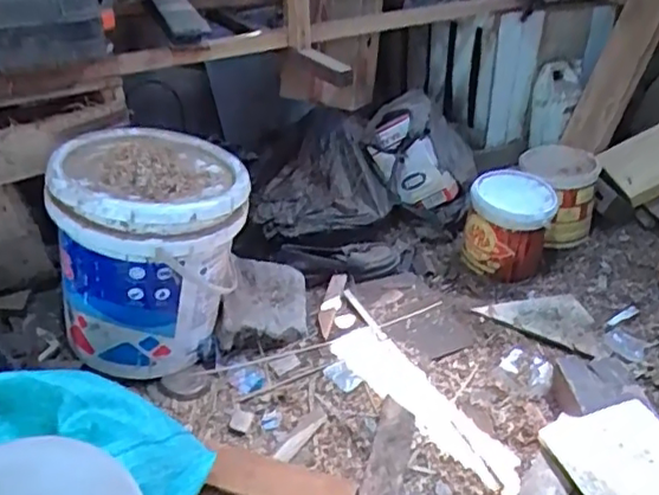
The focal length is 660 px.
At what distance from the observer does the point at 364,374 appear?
116.2 centimetres

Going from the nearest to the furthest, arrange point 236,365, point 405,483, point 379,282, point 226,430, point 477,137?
point 405,483, point 226,430, point 236,365, point 379,282, point 477,137

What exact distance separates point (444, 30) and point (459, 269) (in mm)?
641

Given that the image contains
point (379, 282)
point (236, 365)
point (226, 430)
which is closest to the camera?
point (226, 430)

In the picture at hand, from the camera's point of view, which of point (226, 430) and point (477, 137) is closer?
point (226, 430)

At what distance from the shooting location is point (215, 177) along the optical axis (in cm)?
111.2

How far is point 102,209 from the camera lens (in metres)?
0.96

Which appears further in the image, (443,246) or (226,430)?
(443,246)

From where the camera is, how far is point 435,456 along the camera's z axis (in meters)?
1.02

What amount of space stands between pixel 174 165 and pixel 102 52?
0.26 m

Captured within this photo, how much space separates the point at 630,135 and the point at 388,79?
0.61 meters

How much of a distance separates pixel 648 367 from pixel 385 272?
0.55 m

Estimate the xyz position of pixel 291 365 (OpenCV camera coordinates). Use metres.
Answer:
(-0.068, 0.212, 1.199)

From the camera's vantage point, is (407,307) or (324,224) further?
(324,224)

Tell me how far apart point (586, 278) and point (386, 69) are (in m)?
0.66

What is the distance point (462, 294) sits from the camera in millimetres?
1335

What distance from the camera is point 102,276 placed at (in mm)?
1059

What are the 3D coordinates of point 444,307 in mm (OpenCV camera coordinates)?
(228, 119, 1306)

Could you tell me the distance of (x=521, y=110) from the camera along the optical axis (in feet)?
5.43

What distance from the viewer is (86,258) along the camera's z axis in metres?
1.05

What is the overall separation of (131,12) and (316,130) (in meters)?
0.47

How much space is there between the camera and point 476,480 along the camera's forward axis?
973 mm

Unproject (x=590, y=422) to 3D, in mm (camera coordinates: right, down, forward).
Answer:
(376, 251, 934)
